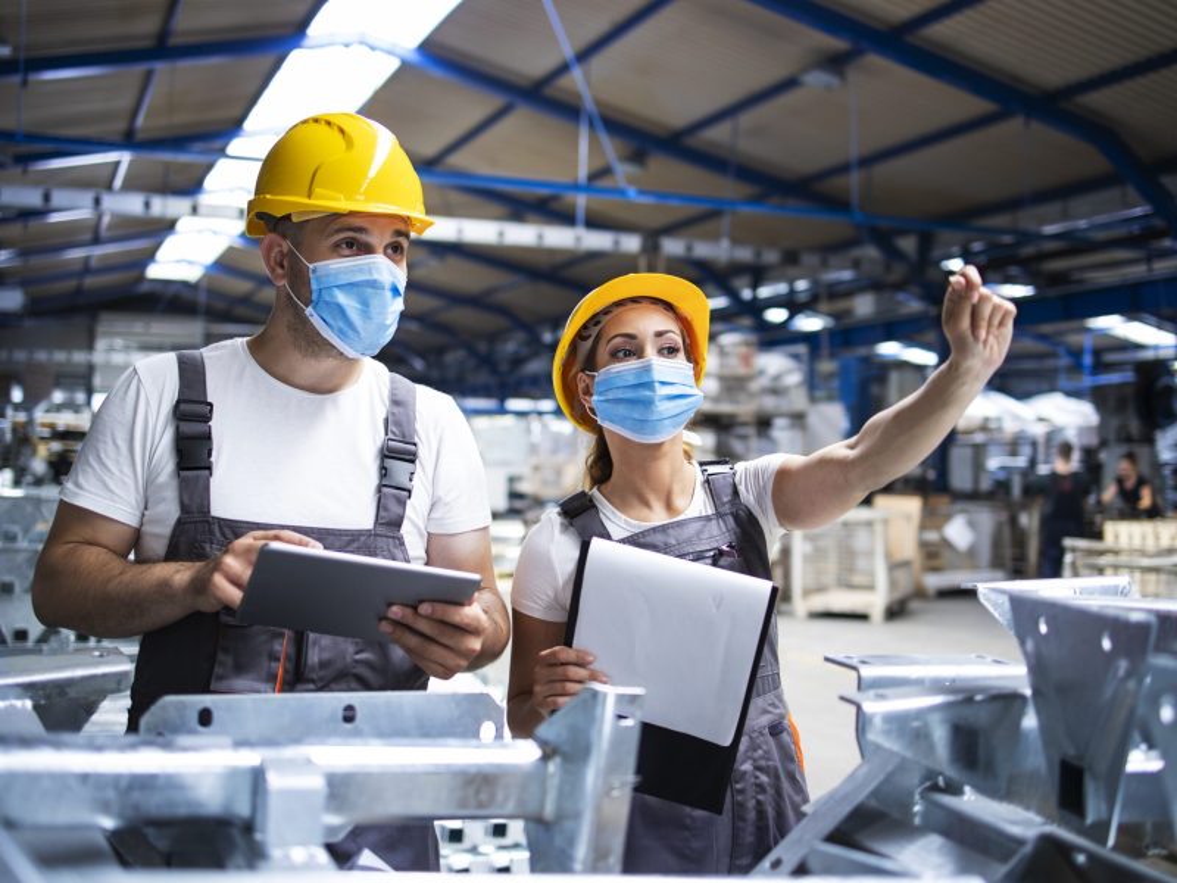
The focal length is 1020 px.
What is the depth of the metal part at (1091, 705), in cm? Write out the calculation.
Edge pixels: (1101, 607), (1060, 823)
Physical span ≈ 23.0 cm
Span in pixels = sqrt((1101 - 1060)^2 + (823 - 607)^2) = 220 px
Depth = focal length * physical span / span in pixels = 1020 * 23.0 / 220 = 106.6 cm
